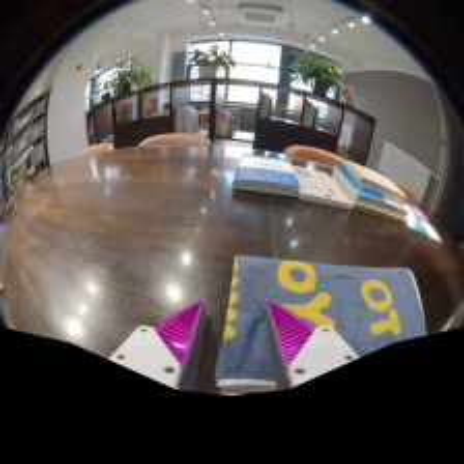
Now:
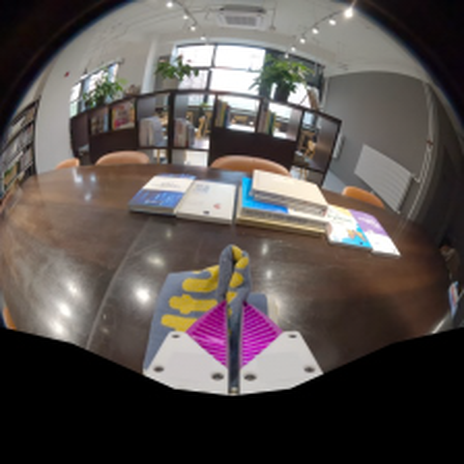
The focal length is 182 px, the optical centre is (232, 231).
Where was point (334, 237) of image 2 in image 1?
[409, 224]
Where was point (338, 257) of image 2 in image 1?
[416, 241]
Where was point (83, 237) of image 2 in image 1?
[177, 220]
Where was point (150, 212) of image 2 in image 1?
[266, 192]
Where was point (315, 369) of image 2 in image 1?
on the gripper
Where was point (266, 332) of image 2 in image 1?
on the gripper
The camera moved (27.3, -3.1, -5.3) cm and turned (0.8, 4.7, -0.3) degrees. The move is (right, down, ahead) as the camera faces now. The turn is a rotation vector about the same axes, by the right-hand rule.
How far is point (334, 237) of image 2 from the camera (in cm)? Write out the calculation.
Same point in image 1: (409, 224)
Lens distortion: too large to triangulate
Depth by eye ≈ 47.9 cm
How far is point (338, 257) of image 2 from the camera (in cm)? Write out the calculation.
Same point in image 1: (416, 241)
Lens distortion: too large to triangulate
Depth by eye ≈ 42.8 cm
